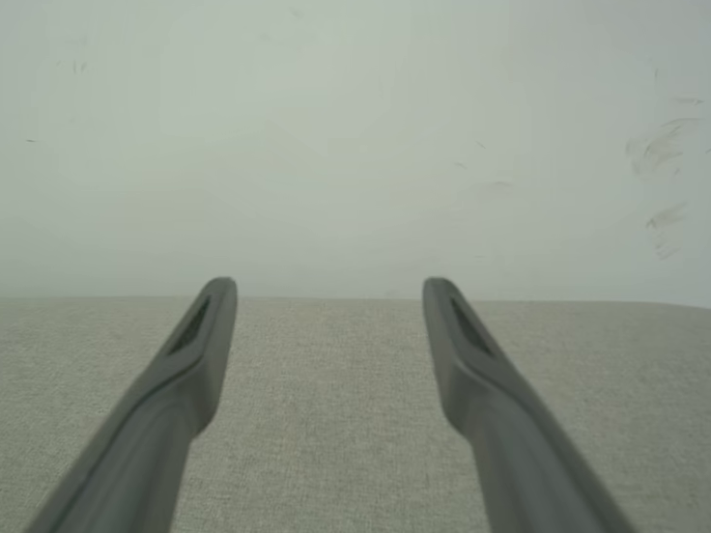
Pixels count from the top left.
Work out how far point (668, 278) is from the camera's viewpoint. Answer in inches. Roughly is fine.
26 inches

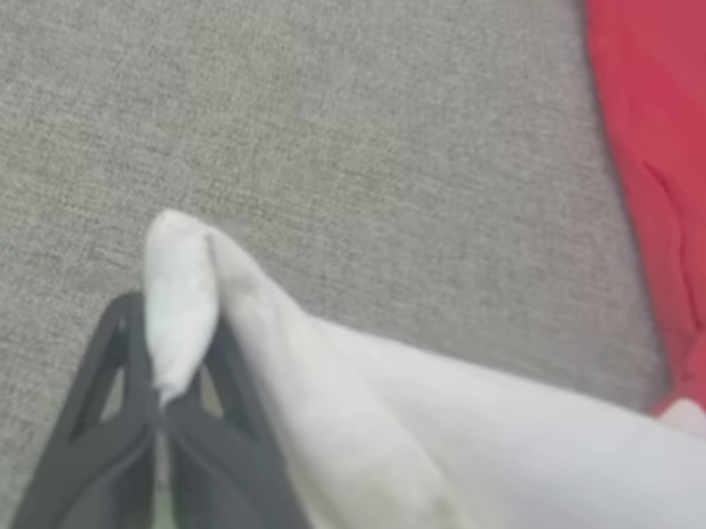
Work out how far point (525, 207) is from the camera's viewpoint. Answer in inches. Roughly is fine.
7 inches

